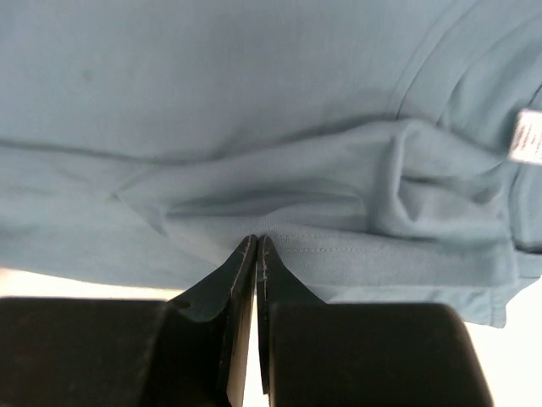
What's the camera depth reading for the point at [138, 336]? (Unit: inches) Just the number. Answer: 1.2
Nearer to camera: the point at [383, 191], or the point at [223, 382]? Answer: point at [223, 382]
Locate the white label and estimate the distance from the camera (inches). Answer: [524, 136], 6.8 inches
